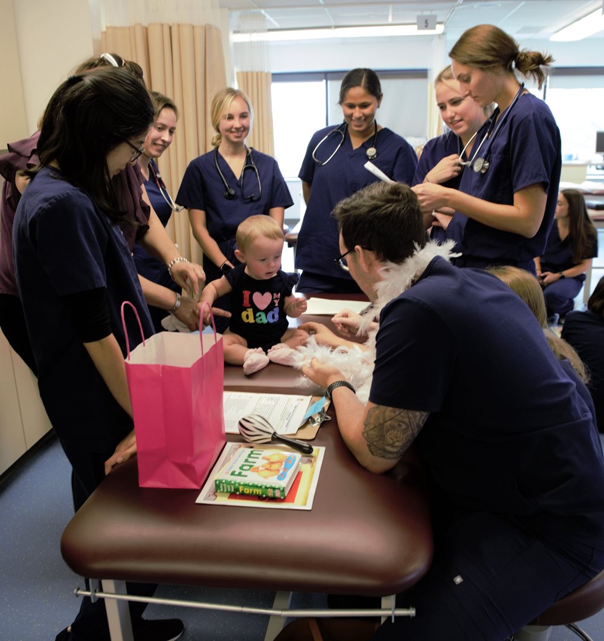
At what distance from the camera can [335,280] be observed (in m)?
2.64

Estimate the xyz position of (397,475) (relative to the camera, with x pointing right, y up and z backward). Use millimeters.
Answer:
(196, -319, -1156)

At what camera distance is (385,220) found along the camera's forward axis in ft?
4.06

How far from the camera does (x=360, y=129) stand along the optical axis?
2.55 meters

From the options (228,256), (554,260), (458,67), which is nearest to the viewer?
(458,67)

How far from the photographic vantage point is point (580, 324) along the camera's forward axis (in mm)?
2969

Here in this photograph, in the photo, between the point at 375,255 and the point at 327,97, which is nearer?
the point at 375,255

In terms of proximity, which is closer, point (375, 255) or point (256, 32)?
point (375, 255)

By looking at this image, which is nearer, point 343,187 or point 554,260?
point 343,187

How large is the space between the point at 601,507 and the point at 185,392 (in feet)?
2.78

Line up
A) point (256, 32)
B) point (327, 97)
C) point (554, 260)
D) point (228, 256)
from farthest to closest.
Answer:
point (327, 97)
point (256, 32)
point (554, 260)
point (228, 256)

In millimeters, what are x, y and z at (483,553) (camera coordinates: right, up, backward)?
(351, -450, -1086)

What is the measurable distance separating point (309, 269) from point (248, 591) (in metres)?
1.40

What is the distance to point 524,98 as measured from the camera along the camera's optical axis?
5.92 ft

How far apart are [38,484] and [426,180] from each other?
82.8 inches

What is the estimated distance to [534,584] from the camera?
3.50 ft

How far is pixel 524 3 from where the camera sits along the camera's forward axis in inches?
247

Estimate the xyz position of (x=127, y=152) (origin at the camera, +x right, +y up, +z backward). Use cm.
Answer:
(-38, 36, -121)

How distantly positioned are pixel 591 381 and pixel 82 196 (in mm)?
2703

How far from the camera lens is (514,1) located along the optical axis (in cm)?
617

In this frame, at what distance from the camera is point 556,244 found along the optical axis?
468 cm

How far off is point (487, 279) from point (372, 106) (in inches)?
61.8

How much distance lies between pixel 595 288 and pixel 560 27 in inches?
254
